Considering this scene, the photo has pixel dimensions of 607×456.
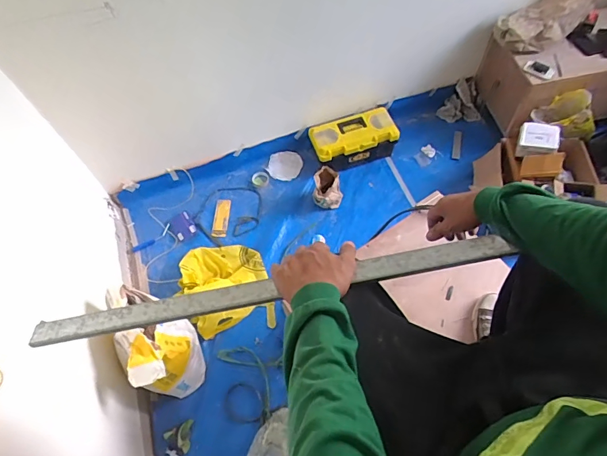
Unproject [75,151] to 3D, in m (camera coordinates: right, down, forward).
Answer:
(-0.929, -0.313, 1.659)

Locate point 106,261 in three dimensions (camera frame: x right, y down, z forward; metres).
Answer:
(-0.840, 0.141, 1.730)

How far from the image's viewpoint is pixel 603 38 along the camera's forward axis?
1.55 m

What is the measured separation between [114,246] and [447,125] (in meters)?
1.64

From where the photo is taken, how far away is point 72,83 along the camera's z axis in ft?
5.06

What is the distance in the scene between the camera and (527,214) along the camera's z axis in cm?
57.1

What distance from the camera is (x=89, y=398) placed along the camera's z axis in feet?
3.94

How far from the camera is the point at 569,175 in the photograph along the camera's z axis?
1581mm

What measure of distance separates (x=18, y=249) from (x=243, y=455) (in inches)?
43.61

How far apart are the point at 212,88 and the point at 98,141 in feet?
1.80

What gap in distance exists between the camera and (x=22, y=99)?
1.37 m

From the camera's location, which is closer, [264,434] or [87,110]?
[264,434]

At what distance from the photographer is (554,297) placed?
57.1 cm

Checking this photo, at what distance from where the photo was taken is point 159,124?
67.83 inches

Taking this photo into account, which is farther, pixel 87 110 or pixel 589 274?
pixel 87 110

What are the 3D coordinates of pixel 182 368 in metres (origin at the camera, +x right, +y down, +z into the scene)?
(-0.412, 0.479, 1.386)

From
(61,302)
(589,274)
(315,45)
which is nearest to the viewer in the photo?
(589,274)

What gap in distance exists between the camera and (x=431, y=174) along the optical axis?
6.118 ft

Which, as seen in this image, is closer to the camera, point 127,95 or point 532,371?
point 532,371

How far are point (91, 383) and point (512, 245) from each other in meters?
1.22

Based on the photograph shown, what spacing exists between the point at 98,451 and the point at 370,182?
4.702 feet

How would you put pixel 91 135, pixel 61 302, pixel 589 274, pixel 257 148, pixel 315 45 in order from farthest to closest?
pixel 257 148 > pixel 91 135 > pixel 61 302 > pixel 315 45 > pixel 589 274

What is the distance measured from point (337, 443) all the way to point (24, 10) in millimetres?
1662
